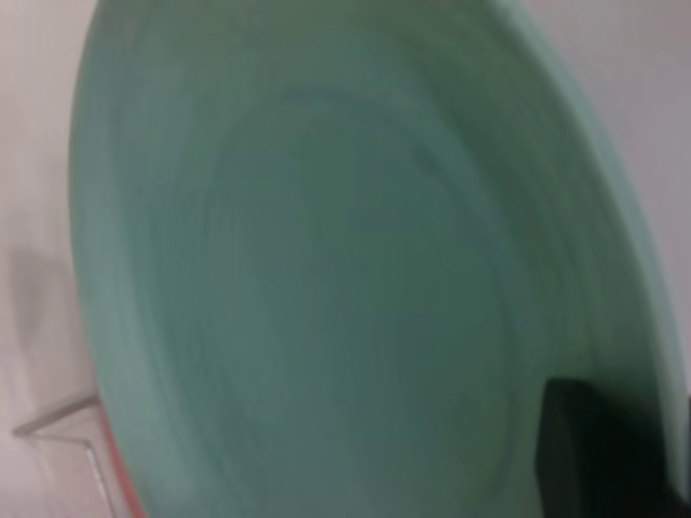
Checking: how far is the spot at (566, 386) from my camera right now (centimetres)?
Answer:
12.0 centimetres.
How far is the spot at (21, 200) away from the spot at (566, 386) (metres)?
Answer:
0.354 metres.
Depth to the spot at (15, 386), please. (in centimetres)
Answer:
35.8 centimetres.
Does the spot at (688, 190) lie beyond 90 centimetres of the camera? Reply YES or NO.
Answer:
NO.
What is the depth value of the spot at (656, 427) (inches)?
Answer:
4.4 inches.
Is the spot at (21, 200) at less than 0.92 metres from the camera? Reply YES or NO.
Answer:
YES.
